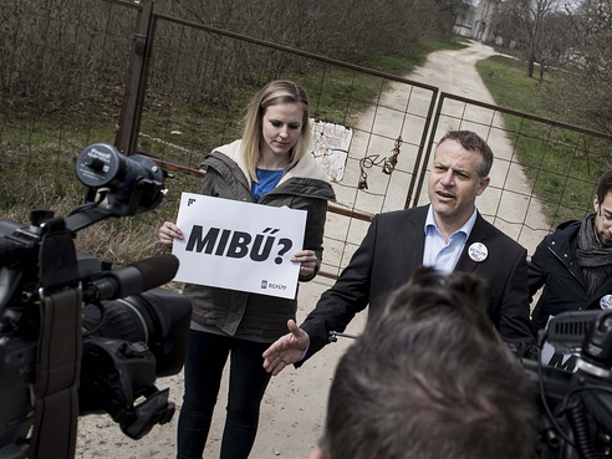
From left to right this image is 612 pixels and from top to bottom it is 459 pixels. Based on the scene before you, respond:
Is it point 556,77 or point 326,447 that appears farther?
point 556,77

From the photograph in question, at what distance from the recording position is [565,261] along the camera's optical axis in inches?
132

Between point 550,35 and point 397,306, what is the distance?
132ft

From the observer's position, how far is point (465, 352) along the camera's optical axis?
3.03 ft

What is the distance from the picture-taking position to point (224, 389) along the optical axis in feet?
15.4

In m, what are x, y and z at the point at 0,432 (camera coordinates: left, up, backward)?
(0.57, -0.38, -1.43)

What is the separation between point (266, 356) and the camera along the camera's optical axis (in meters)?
2.49

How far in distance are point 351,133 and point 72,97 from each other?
389 centimetres

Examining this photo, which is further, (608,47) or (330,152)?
(608,47)

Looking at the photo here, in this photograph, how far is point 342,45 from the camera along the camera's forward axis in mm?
21287

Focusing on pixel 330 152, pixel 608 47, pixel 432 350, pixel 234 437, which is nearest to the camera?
pixel 432 350

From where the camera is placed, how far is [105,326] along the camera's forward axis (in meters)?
1.77

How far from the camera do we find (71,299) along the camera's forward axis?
1.50 meters

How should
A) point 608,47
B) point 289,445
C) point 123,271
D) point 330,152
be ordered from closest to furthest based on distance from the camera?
point 123,271 → point 289,445 → point 330,152 → point 608,47

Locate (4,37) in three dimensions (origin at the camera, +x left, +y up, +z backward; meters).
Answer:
(2.91, 1.86, -7.40)

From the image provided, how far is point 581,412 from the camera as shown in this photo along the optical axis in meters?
1.10

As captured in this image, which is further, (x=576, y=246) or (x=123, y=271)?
(x=576, y=246)

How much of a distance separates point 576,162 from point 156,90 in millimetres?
6486

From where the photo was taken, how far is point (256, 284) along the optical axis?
3236 millimetres

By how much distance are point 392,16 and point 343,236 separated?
71.0ft

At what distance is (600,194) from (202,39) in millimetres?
6919

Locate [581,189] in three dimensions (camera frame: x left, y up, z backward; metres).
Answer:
(-4.60, 0.67, -11.75)

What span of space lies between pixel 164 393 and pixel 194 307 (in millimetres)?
1483
